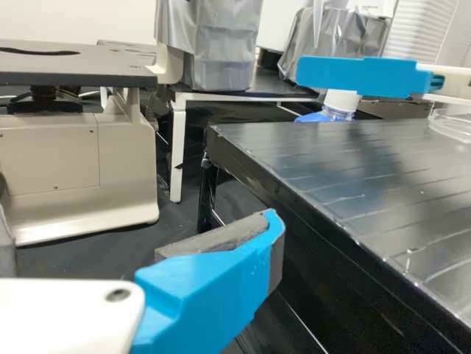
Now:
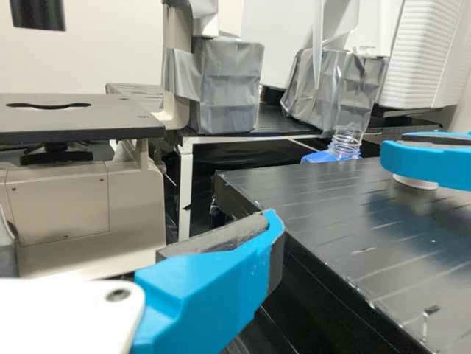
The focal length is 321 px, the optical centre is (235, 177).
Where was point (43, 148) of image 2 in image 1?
[30, 97]
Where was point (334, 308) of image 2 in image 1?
[321, 248]
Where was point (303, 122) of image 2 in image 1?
[300, 85]
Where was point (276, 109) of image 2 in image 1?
[273, 73]
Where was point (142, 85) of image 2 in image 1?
[135, 44]
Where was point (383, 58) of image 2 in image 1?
[385, 19]
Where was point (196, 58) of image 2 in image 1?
[192, 6]
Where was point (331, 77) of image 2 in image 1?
[331, 37]
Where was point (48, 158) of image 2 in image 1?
[36, 108]
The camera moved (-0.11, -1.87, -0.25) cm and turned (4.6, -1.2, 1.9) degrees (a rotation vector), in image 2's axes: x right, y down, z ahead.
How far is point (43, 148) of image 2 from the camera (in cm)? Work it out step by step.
In image 1: (30, 97)
Lens distortion: small
Corrected for the turn = (30, 97) rotated by (-4.6, 1.2, -1.9) degrees = (40, 131)
Disparity in y = 131 - 148 = -17 px
Pixels from centre = 131 - 177 = -46 px
Depth = (focal length * move down - pixels from centre * move ahead) / disparity = (321 * (-1.87) - (-46) * (-0.25)) / (-17) = (-600.27 - 11.5) / (-17) = -611.77 / (-17) = 36.0 cm
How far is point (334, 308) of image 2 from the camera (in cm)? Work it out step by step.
In image 1: (321, 248)
Lens distortion: small
Corrected for the turn = (321, 248) rotated by (-4.6, 1.2, -1.9) degrees = (333, 273)
Disparity in y = 273 - 308 = -35 px
Pixels from centre = 273 - 177 = 96 px
Depth = (focal length * move down - pixels from centre * move ahead) / disparity = (321 * (-1.87) - 96 * (-0.25)) / (-35) = (-600.27 - (-24)) / (-35) = -576.27 / (-35) = 16.5 cm
